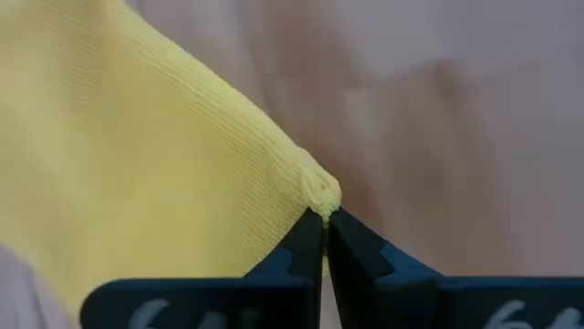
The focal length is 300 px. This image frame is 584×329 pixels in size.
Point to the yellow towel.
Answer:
[137, 156]

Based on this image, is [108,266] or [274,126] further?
[108,266]

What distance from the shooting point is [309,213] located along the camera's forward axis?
0.097 m

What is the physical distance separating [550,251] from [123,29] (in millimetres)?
202

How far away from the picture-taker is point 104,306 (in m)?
0.036

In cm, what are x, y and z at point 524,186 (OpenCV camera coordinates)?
(8.7, 0.7, 11.0)

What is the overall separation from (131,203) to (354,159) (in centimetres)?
11.0

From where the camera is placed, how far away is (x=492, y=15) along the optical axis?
111 mm

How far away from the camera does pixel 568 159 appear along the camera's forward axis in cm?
10.7

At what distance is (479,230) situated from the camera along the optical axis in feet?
0.377

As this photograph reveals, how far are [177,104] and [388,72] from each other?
92mm

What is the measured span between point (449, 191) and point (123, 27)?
16.1 cm

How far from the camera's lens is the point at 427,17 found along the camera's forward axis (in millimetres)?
116

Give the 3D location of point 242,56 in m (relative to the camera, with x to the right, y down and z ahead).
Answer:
(-0.024, -0.051, 0.137)

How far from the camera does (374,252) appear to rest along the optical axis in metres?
0.068

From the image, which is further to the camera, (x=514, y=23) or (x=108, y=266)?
(x=108, y=266)

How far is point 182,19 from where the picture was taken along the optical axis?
0.144 metres
